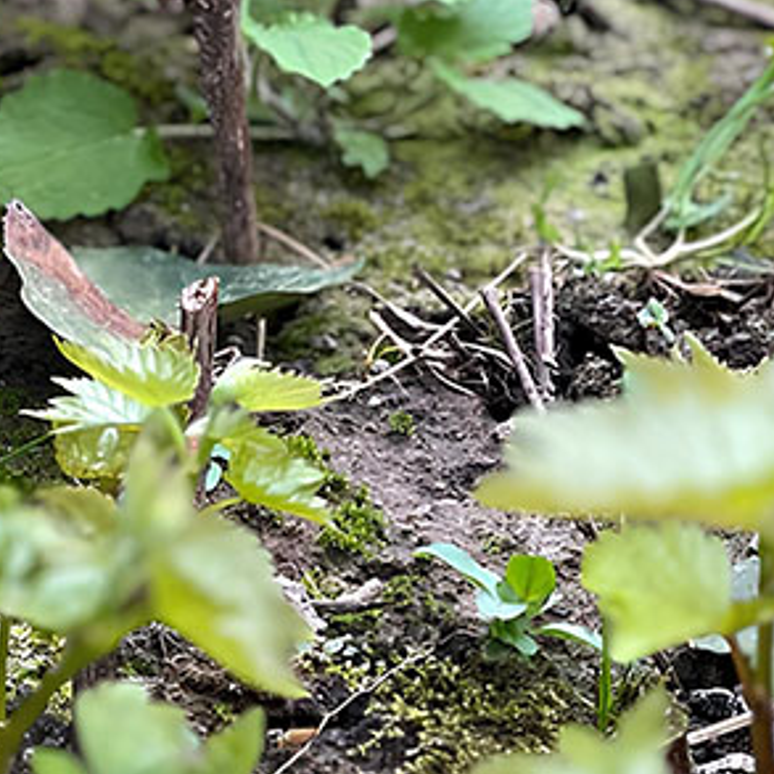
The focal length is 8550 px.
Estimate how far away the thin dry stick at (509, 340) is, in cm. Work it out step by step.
Opposite edges: (481, 290), (543, 406)
Physical size ~ 2.5 cm
Size in pixels = sqrt((543 - 481)**2 + (406 - 290)**2) = 132 px
Distance = focal length * physical size / size in pixels = 8550 * 2.5 / 132 = 161.9 cm
